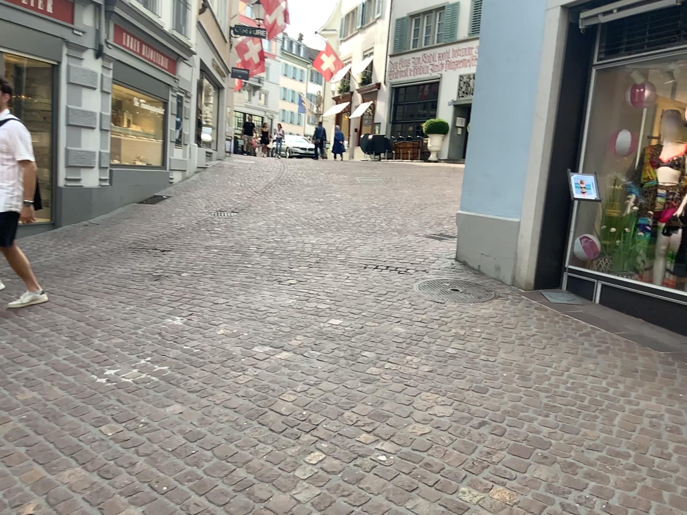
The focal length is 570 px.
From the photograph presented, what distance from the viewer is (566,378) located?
3.41 meters

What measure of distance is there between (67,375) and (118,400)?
545 millimetres

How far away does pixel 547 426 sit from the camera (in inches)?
110

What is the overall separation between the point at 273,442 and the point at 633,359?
8.35 feet

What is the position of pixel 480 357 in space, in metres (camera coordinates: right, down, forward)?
(0.93, 0.65, 3.72)

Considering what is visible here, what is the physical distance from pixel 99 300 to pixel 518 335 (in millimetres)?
3451

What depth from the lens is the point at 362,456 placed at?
2.49 meters

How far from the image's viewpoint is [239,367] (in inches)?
137

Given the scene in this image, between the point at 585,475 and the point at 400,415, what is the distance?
0.88 metres

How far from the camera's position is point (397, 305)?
4801 mm

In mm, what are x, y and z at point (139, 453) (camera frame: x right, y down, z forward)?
(-878, 866, 2523)

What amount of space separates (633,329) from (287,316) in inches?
107

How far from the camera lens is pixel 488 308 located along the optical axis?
4836 mm

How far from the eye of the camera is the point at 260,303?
4.81m

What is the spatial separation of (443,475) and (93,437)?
1608 millimetres

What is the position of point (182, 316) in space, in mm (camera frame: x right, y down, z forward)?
(-1221, 462, 4480)

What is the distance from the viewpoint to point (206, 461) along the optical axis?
2453mm

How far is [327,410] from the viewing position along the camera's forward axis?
2.92m
